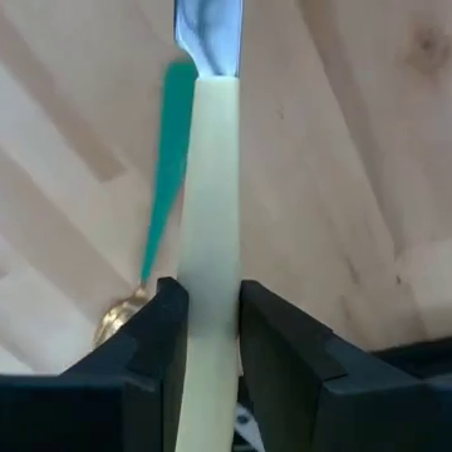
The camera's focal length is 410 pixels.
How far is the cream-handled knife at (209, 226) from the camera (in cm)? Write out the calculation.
True size ≈ 1.6 cm
Edge pixels: (181, 226), (237, 226)
Size in the image = 237 - 181 = 56 px
Distance from the camera = focal length × true size / size in the image = 410 × 1.6 / 56 = 11.7 cm
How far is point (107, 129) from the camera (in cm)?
17.9
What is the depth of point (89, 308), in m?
0.267
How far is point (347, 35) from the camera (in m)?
0.142
